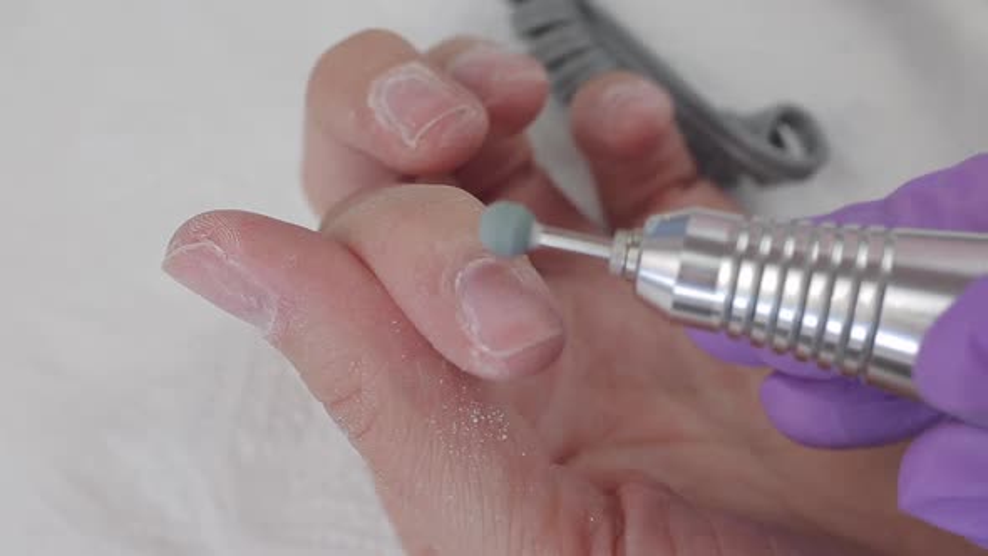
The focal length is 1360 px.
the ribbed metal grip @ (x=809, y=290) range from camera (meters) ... 0.191
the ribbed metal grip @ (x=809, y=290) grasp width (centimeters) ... 1.8
